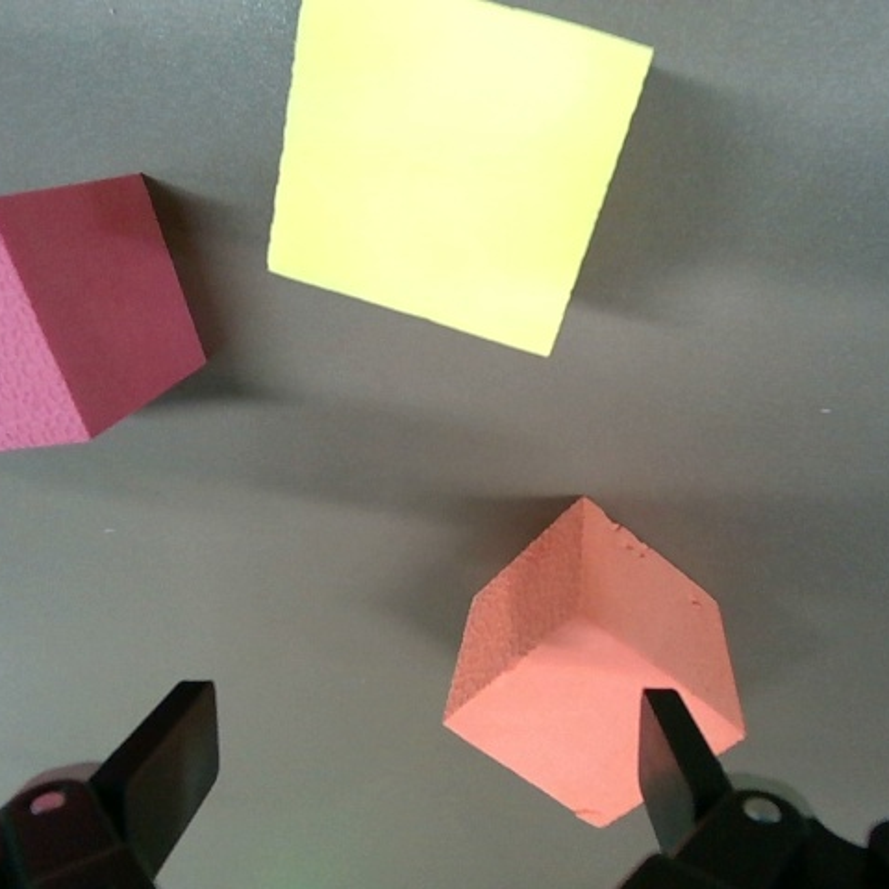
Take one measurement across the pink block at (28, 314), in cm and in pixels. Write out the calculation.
Physical size ≈ 5.9 cm
Opposite edges: (9, 196), (50, 443)
Size in pixels = √((50 − 9)² + (443 − 196)²) = 250 px
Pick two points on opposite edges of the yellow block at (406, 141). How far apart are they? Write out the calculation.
Physical size ≈ 6.3 cm
Opposite edges: (288, 105), (601, 203)
Size in pixels = √((601 − 288)² + (203 − 105)²) = 328 px
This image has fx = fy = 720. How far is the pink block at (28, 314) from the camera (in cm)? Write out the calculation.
Depth = focal length × physical size / size in pixels = 720 × 5.9 / 250 = 17.0 cm
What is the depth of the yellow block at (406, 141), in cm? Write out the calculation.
Depth = focal length × physical size / size in pixels = 720 × 6.3 / 328 = 13.8 cm
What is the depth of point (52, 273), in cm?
17.3
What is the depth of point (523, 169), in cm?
13.5
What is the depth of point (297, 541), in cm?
26.0
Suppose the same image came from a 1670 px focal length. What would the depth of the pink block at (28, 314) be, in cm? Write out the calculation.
Depth = focal length × physical size / size in pixels = 1670 × 5.9 / 250 = 39.4 cm
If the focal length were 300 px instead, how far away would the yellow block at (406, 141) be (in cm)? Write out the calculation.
Depth = focal length × physical size / size in pixels = 300 × 6.3 / 328 = 5.8 cm
